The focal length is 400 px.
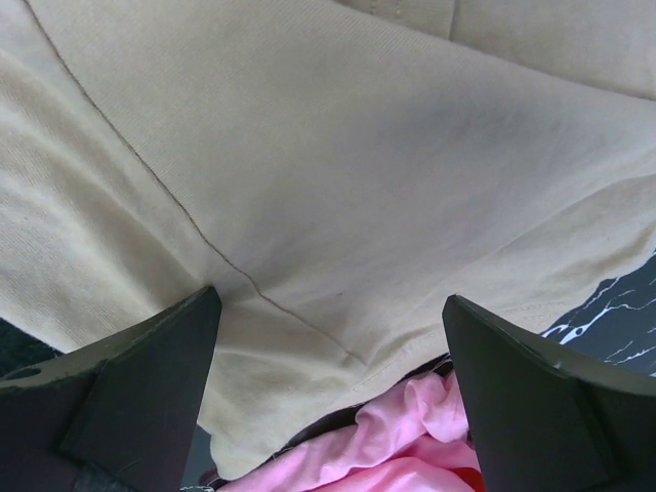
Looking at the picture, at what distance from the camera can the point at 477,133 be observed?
0.134m

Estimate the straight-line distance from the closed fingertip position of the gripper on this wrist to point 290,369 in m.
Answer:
0.042

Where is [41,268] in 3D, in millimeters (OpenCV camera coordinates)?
(-91, 5, 125)

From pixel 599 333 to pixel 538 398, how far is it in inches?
8.12

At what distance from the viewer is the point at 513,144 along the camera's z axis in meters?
0.140

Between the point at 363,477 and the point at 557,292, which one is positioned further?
the point at 363,477

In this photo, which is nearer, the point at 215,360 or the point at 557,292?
the point at 215,360

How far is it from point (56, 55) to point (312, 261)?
0.307 feet

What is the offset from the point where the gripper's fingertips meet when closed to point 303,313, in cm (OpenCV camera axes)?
(-1.0, 0.6, 1.3)

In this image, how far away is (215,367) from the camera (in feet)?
0.542

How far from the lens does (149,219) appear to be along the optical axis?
0.127m

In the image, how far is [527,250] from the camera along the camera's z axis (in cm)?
17.4

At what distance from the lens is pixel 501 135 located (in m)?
0.137

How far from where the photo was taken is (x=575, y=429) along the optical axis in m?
0.069

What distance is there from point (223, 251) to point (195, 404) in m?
0.050

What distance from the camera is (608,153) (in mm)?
151

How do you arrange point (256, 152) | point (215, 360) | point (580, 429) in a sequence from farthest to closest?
1. point (215, 360)
2. point (256, 152)
3. point (580, 429)

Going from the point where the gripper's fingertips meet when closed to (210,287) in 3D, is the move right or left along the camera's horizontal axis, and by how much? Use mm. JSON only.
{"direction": "left", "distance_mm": 42}

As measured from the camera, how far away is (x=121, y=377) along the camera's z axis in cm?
8.2

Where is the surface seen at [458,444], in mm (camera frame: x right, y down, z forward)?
(71, 109, 224)

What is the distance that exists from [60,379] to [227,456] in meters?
0.153

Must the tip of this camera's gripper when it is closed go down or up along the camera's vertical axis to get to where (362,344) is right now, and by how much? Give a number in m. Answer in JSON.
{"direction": "down", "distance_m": 0.023}

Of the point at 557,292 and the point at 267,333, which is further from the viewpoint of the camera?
the point at 557,292

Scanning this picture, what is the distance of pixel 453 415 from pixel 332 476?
8.2 centimetres

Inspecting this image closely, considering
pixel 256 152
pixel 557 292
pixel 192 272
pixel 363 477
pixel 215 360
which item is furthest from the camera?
pixel 363 477

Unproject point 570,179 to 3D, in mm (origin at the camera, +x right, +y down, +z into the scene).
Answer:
(93, -28, 155)

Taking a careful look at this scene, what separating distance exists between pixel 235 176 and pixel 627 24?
0.434 ft
